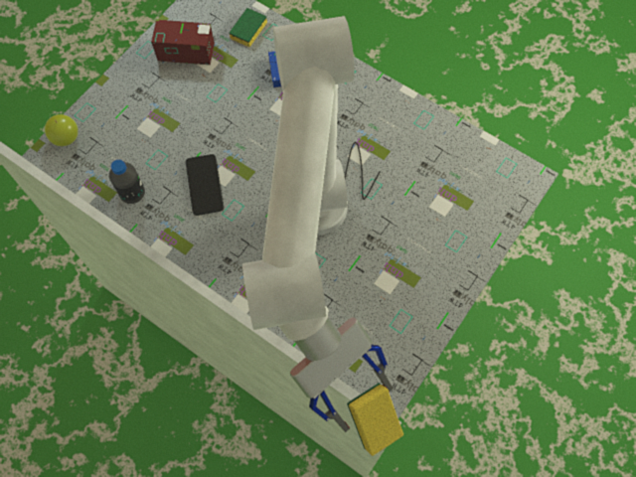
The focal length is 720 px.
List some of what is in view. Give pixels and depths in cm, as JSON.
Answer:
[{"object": "phone", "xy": [204, 185], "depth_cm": 164.2}, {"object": "sponge", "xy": [247, 27], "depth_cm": 179.7}]

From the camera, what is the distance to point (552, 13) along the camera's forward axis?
289.0 centimetres

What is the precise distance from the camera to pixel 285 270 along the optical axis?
106.9cm

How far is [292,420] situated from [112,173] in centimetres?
99.8

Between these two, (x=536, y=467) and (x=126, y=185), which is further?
(x=536, y=467)

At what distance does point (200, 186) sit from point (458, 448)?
1.194m

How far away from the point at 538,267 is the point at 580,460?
634 mm

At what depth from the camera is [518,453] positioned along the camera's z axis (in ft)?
7.295

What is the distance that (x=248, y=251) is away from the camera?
5.205 ft

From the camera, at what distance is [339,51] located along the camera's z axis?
109.9cm

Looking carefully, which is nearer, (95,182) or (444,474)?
(95,182)

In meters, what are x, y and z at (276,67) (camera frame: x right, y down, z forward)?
(-0.099, -0.413, 1.744)

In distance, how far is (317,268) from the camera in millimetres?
1069

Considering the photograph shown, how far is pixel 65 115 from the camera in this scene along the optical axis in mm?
1661

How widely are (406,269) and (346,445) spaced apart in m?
0.573

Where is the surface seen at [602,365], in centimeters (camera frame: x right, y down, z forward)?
(91.8, 40.8, 233.0)

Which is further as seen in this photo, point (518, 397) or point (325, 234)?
point (518, 397)

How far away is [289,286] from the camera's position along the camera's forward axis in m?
1.059
